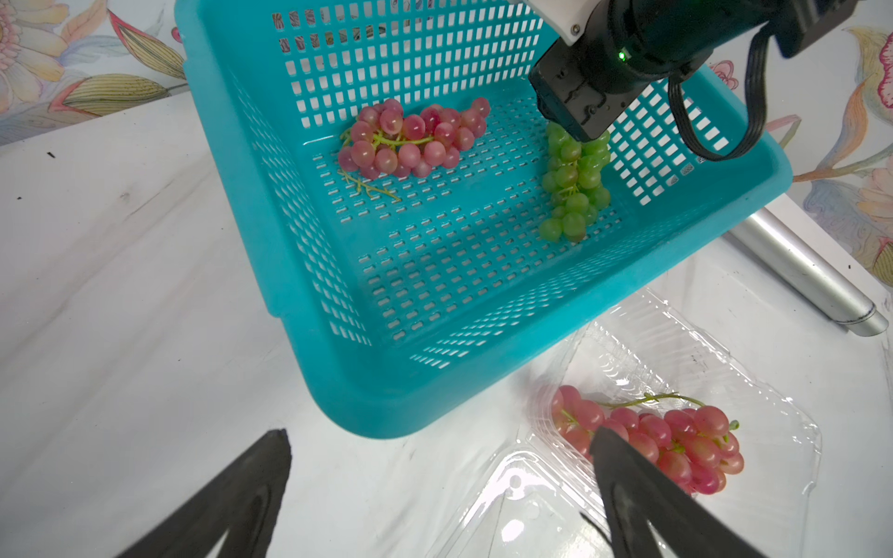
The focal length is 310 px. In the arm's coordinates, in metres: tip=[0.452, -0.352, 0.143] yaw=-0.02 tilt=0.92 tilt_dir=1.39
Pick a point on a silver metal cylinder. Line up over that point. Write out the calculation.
Silver metal cylinder: pixel (761, 233)
Where the gripper would land: (405, 437)
Gap right in the image ≈ 0.340 m
Gap up in the image ≈ 0.165 m
Image right, in the arm's axes = (cos(yaw), sin(yaw)) = (cos(-0.02), sin(-0.02)) = (1.000, -0.020)
Image up, in the arm's axes = (-sin(yaw), cos(yaw)) = (0.020, 1.000)
Move = gap right × image right + gap up × image up = 0.340 × (1.000, -0.020) + 0.165 × (0.020, 1.000) = (0.343, 0.158) m
Target = tip + move = (0.452, -0.352) + (0.343, 0.158) = (0.795, -0.194) m
Length of the move = √(0.343² + 0.158²) = 0.378 m
Lined up before the move (within 0.02 m)? 0.378 ≥ 0.02, so no
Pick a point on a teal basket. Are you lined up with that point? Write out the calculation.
Teal basket: pixel (420, 293)
Where the gripper would land: (405, 437)
Gap right in the image ≈ 0.007 m
Gap up in the image ≈ 0.095 m
Image right, in the arm's axes = (cos(yaw), sin(yaw)) = (cos(-0.02), sin(-0.02)) = (1.000, -0.020)
Image up, in the arm's axes = (-sin(yaw), cos(yaw)) = (0.020, 1.000)
Move = gap right × image right + gap up × image up = 0.007 × (1.000, -0.020) + 0.095 × (0.020, 1.000) = (0.009, 0.095) m
Target = tip + move = (0.452, -0.352) + (0.009, 0.095) = (0.461, -0.257) m
Length of the move = √(0.009² + 0.095²) = 0.095 m
Lined up (within 0.02 m)? 0.095 ≥ 0.02, so no
